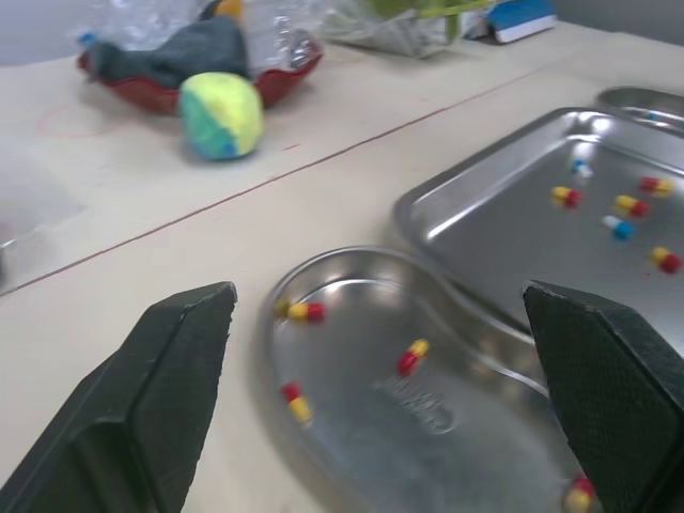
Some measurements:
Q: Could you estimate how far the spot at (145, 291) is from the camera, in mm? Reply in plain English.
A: Looks like 237mm.
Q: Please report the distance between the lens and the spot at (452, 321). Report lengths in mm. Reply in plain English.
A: About 227mm.
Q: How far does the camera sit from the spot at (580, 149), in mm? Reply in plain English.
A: The depth is 393mm.
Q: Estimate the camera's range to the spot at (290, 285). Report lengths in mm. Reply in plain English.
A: It's about 226mm away.
